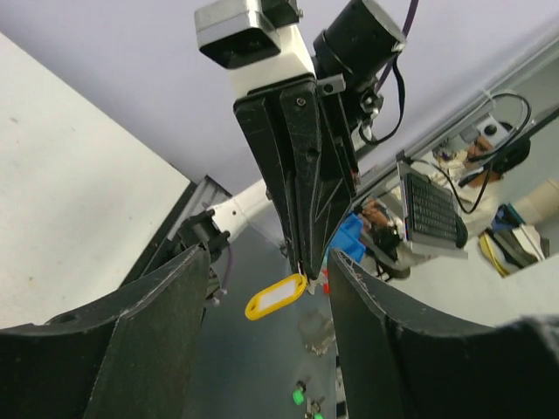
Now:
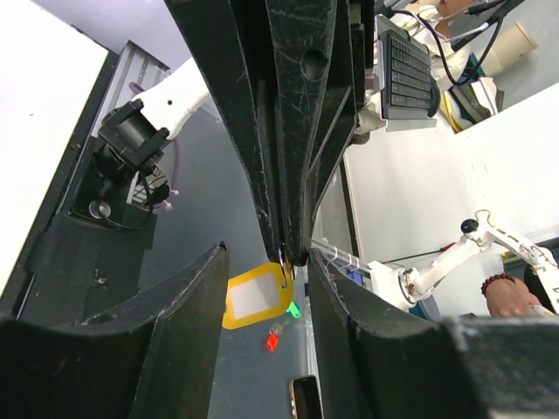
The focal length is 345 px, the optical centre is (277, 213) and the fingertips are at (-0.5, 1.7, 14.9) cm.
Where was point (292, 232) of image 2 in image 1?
[305, 249]
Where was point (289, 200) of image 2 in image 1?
[303, 229]
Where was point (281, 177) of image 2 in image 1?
[299, 217]
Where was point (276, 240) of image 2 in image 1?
[297, 257]
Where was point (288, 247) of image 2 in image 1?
[304, 261]
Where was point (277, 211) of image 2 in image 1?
[297, 238]
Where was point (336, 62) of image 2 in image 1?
[329, 162]
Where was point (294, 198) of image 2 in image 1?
[306, 227]
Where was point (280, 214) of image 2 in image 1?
[299, 240]
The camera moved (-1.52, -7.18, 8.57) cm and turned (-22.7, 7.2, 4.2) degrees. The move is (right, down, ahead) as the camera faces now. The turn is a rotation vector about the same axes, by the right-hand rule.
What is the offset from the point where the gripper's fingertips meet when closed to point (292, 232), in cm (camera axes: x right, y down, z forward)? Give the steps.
Match in image 1: (305, 249)
Lens distortion: small
Corrected for the turn = (305, 249) rotated by (22.7, -7.2, -4.2) degrees = (259, 109)
Disparity in y = 109 - 232 = -123 px
Pixels from centre = 109 - 213 = -104 px
Depth = (focal length * move down - pixels from centre * move ahead) / disparity = (345 * (-7.18) - (-104) * 8.57) / (-123) = (-2477.1 - (-891.28)) / (-123) = -1585.82 / (-123) = 12.9 cm
Right of the camera = (x - centre x) * depth / focal length = (292 - 277) * 12.9 / 345 = 0.6 cm
Down from the camera = (y - centre y) * depth / focal length = (232 - 213) * 12.9 / 345 = 0.7 cm
Offset = (right, down, depth) - fingertips = (0.6, 0.7, 12.9) - (-0.5, 1.7, 14.9) = (1.1, -1.0, -2.0) cm
Would closing now pinch that exact spot? no
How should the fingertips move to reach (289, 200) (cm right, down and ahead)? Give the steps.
Match in image 1: (303, 229)
Lens distortion: small
Corrected for the turn = (303, 229) rotated by (22.7, -7.2, -4.2) degrees = (255, 87)
Disparity in y = 87 - 200 = -113 px
Pixels from centre = 87 - 213 = -126 px
Depth = (focal length * move down - pixels from centre * move ahead) / disparity = (345 * (-7.18) - (-126) * 8.57) / (-113) = (-2477.1 - (-1079.82)) / (-113) = -1397.28 / (-113) = 12.4 cm
Right of the camera = (x - centre x) * depth / focal length = (289 - 277) * 12.4 / 345 = 0.4 cm
Down from the camera = (y - centre y) * depth / focal length = (200 - 213) * 12.4 / 345 = -0.5 cm
Offset = (right, down, depth) - fingertips = (0.4, -0.5, 12.4) - (-0.5, 1.7, 14.9) = (0.9, -2.2, -2.5) cm
Would closing now pinch that exact spot? no
